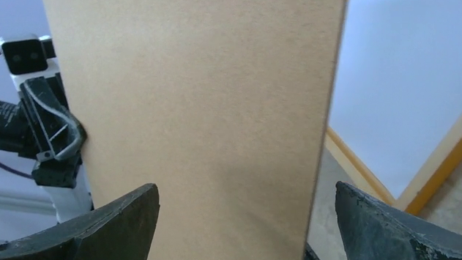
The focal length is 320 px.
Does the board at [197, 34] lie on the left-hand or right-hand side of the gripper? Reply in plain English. With respect to the fingers, the board at [197, 34] is located on the left.
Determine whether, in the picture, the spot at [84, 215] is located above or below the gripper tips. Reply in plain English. The spot at [84, 215] appears below the gripper tips in the picture.
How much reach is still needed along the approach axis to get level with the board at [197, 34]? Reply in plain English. Ignoring sideways offset, the board at [197, 34] is ahead of the fingertips along the gripper's pointing direction by 45 millimeters.
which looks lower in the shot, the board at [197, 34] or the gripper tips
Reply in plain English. The gripper tips are lower in the shot.
